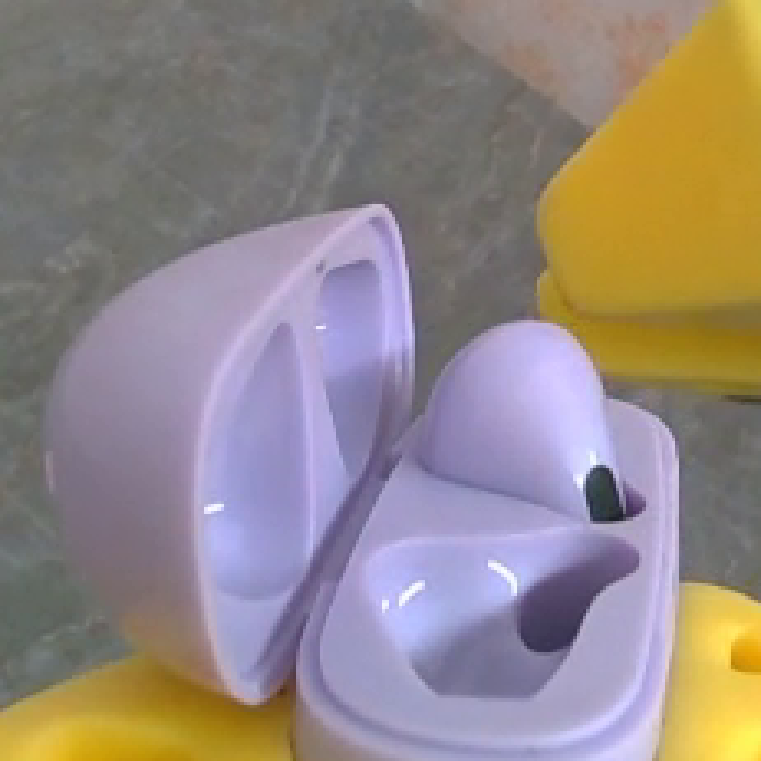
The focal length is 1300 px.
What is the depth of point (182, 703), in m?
0.07
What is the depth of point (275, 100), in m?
0.66
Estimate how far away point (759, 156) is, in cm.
12.6
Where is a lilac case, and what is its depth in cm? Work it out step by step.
Location: (265, 522)
Edges: (97, 592), (673, 592)
Size in pixels = 673 - 97 = 576 px
Actual size: about 3.3 cm
Distance from the camera = focal length * actual size / size in pixels = 1300 * 3.3 / 576 = 7.4 cm
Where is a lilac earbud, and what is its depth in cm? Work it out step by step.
Location: (515, 423)
Edges: (438, 383), (608, 434)
Size in pixels = sqrt((608 - 438)^2 + (434 - 383)^2) = 177 px
Actual size: about 1.2 cm
Distance from the camera = focal length * actual size / size in pixels = 1300 * 1.2 / 177 = 8.8 cm
